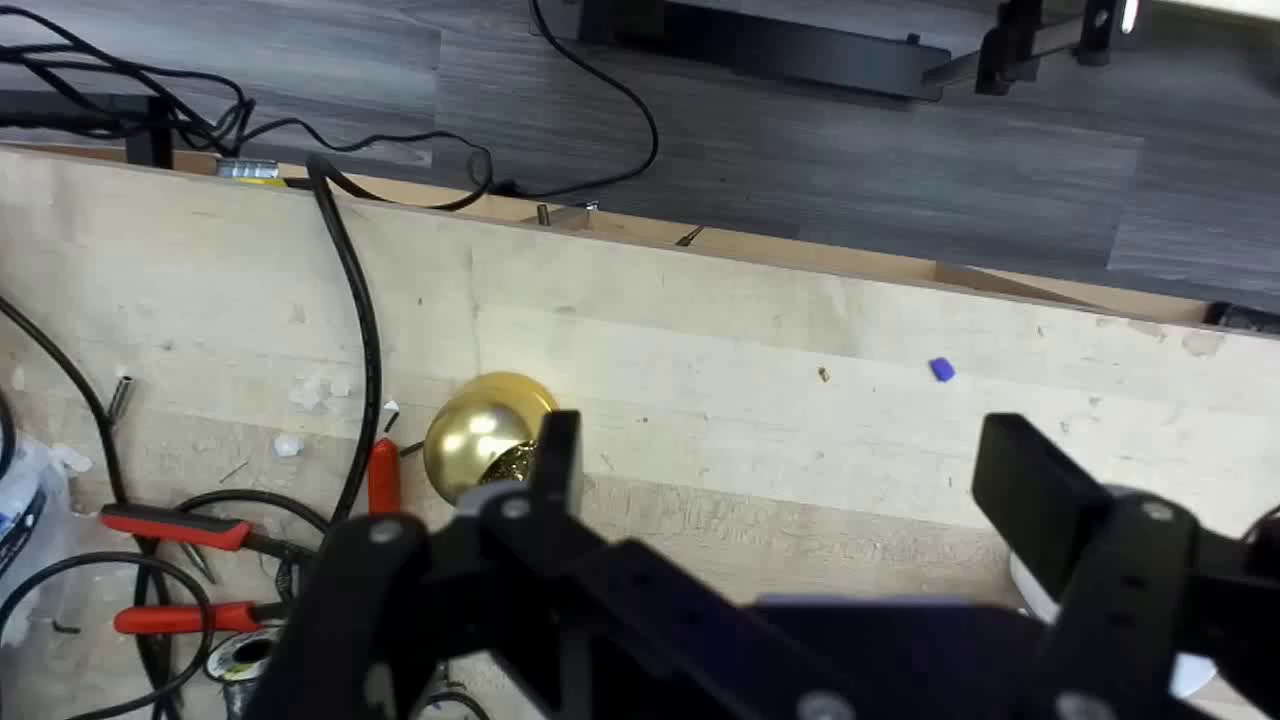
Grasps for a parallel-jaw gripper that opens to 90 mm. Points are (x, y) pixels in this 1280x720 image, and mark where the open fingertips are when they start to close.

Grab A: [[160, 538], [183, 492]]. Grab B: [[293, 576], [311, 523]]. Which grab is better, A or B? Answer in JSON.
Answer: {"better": "A", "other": "finger_hits_object"}

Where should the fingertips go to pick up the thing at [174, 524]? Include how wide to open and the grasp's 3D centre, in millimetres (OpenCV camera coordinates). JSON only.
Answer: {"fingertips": [[204, 551], [226, 493]], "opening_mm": 42, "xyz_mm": [-259, 97, 443]}

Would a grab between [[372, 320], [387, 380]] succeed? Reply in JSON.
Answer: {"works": false, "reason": "too_narrow"}

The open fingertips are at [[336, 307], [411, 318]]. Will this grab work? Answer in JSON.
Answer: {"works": true}

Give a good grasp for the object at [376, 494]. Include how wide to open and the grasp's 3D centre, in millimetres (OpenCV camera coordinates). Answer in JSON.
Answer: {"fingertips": [[355, 353], [405, 353]], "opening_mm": 29, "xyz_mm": [-150, -5, 418]}

